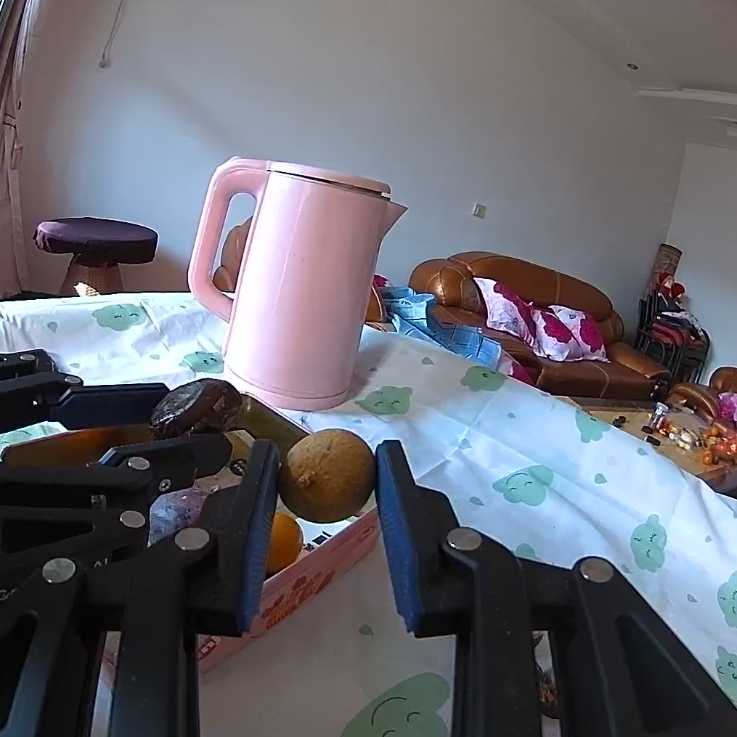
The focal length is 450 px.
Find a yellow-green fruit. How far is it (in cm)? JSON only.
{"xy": [327, 475], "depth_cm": 10.9}
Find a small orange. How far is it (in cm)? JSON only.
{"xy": [287, 541], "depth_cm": 22.7}
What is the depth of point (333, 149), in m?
2.445
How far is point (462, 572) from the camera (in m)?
0.070
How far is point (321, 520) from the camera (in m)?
0.110
